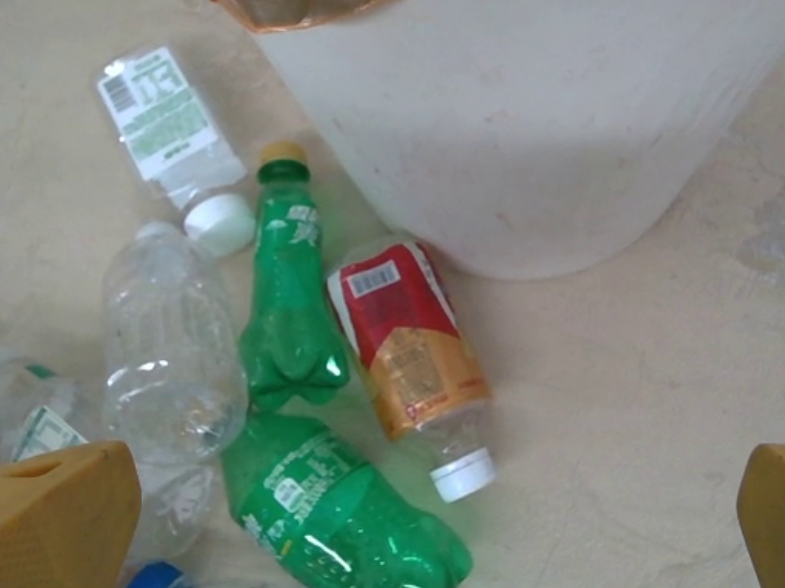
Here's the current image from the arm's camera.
If a plate must go to the left of both the yellowish cap at pixel <285, 150> and the white cap at pixel <465, 474> in the image, which one must it go beside, the yellowish cap at pixel <285, 150> or the white cap at pixel <465, 474>?
[a] the yellowish cap
[b] the white cap
Answer:
a
If the box drawn around the yellowish cap at pixel <285, 150> is expanded until it covers the white cap at pixel <465, 474> too, which vertical edge of the box stays where it was, the right or left one?
[a] right
[b] left
Answer:
b
